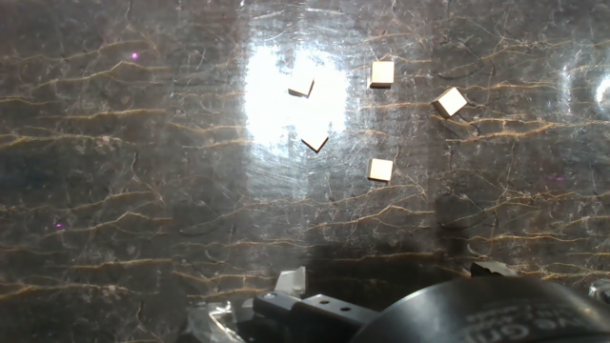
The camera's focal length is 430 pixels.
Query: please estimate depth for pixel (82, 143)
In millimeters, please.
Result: 425 mm from the camera.
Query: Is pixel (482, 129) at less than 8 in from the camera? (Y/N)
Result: N
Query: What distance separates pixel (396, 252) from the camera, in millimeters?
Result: It's 424 mm away.
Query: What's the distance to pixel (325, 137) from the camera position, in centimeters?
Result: Roughly 41.8 cm.
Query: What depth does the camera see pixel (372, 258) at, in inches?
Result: The depth is 16.7 in.
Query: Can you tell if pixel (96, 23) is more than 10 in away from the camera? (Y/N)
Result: Y
